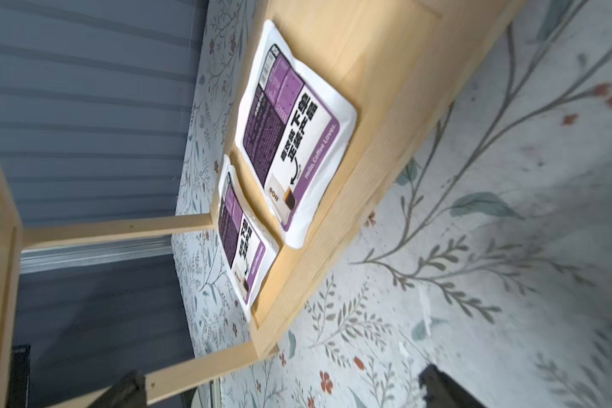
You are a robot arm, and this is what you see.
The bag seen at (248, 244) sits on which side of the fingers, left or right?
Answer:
left
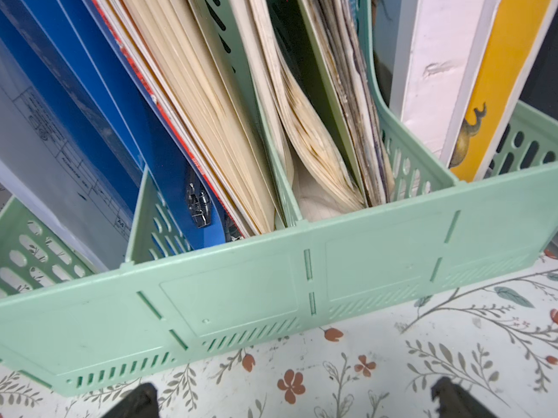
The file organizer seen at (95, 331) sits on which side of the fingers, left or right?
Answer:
left
